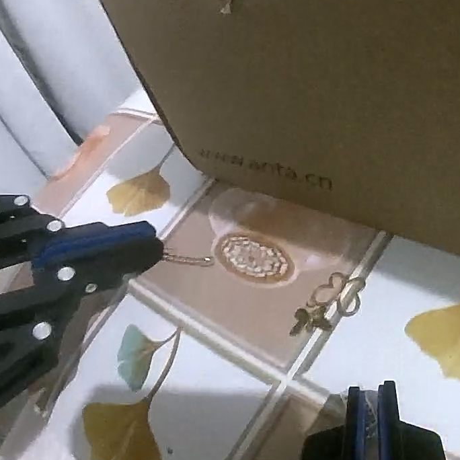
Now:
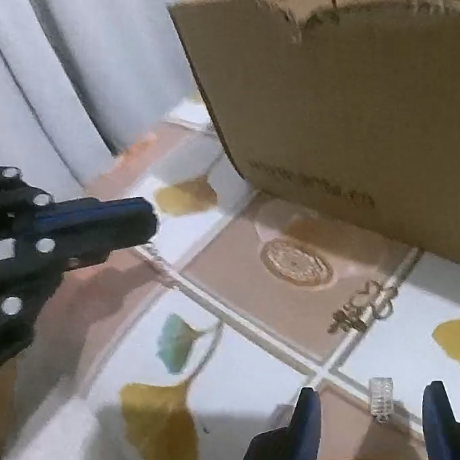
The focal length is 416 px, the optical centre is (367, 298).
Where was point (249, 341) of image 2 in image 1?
[208, 350]
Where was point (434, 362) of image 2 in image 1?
[408, 361]
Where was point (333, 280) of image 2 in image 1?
[294, 275]
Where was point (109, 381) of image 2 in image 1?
[71, 401]
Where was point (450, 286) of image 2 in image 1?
[424, 273]
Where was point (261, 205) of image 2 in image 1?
[215, 196]
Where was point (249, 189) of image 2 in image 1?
[202, 179]
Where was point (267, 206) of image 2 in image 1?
[221, 196]
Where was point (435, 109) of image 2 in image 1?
[389, 76]
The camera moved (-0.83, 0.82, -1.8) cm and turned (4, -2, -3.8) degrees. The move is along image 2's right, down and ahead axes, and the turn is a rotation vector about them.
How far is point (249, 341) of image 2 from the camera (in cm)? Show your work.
Match in image 1: (208, 350)
Lens distortion: too large to triangulate
Depth ≈ 17.1 cm
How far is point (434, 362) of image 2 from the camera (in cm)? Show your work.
Match in image 1: (408, 361)
Lens distortion: small
With the camera's turn undone = (408, 361) rotated by (-4, 2, 3.8) degrees = (418, 394)
Parallax in y = 394 - 362 = 32 px
Pixels from centre = 394 - 298 = 96 px
Depth = (focal length × move down - pixels from centre × move ahead) / parallax = (416 × 0.82 - 96 × (-1.8)) / 32 = (341.12 - (-172.8)) / 32 = 513.92 / 32 = 16.1 cm
